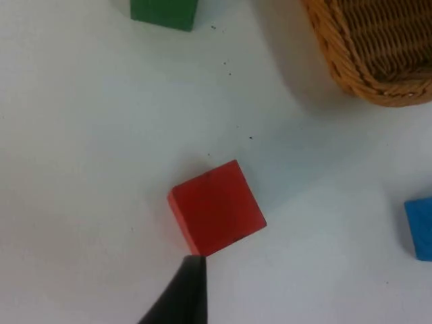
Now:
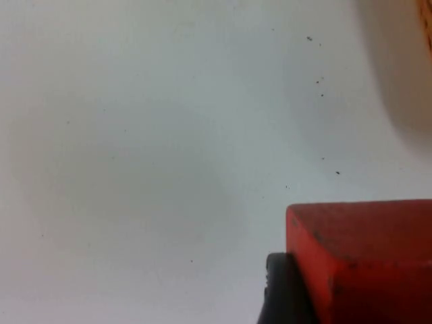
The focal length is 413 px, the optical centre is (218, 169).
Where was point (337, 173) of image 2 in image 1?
[250, 138]
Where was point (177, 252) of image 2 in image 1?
[121, 223]
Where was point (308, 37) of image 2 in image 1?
[212, 26]
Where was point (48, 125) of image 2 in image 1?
out of view
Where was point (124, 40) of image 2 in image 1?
[51, 41]
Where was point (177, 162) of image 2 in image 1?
[112, 144]
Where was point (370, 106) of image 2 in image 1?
[273, 81]
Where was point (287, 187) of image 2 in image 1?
[211, 156]
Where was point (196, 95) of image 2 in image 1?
[122, 84]
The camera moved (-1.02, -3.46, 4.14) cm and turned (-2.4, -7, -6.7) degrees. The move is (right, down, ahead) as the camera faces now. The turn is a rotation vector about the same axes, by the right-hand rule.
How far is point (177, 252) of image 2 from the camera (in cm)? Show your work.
Match in image 1: (121, 223)
Lens distortion: small
With the camera's turn undone = (121, 223) rotated by (2.4, 7, 6.7) degrees = (169, 196)
Shift in y = 196 - 252 = -56 px
Pixels from centre = 196 - 169 = 27 px
Depth = (focal length * move down - pixels from centre * move ahead) / shift = (413 * (-3.46) - 27 * 4.14) / (-56) = (-1428.98 - 111.78) / (-56) = -1540.76 / (-56) = 27.5 cm
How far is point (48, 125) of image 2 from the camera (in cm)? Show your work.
Match in image 1: out of view, so can't triangulate
Depth by eye ~ 27.8 cm
